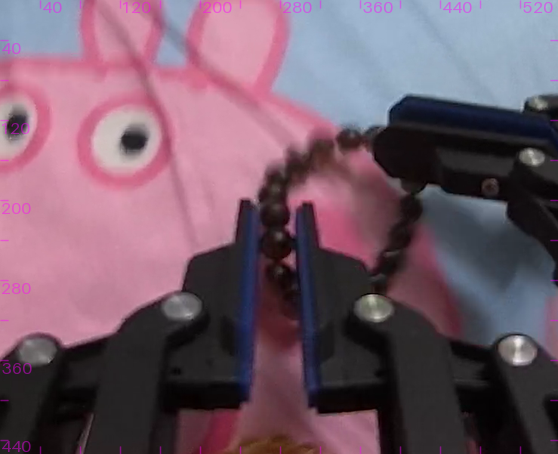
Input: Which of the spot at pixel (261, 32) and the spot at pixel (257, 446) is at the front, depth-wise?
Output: spot at pixel (257, 446)
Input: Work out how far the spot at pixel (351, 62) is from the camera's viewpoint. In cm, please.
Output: 17.6
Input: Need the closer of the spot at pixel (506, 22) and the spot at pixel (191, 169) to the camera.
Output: spot at pixel (191, 169)
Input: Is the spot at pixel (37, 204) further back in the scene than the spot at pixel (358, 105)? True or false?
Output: false
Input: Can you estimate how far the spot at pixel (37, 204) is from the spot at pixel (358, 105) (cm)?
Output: 11.9
